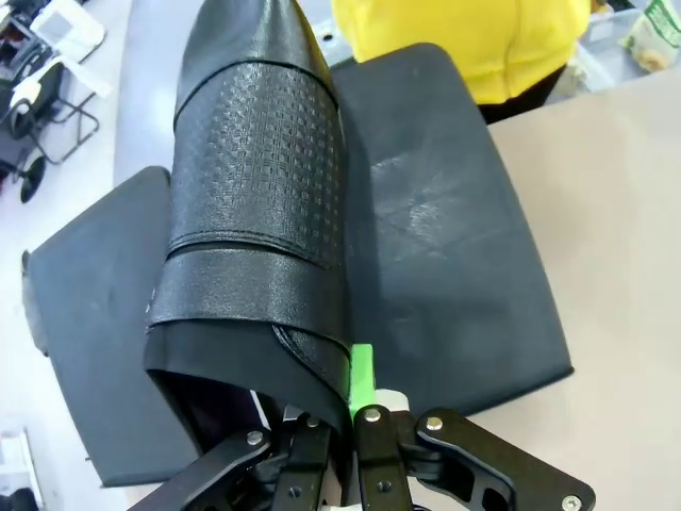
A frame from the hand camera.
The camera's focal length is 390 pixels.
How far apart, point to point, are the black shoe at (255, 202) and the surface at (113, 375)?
28.2 centimeters
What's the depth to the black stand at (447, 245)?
24.2 centimeters
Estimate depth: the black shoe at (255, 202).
10.8 centimeters
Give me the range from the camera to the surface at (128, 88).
193.1 centimeters
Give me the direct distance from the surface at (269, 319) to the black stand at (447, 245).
16.9 centimeters
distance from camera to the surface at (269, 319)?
9.9 centimeters
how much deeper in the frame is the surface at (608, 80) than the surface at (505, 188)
93.0 centimeters
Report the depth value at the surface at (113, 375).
29.1 centimeters
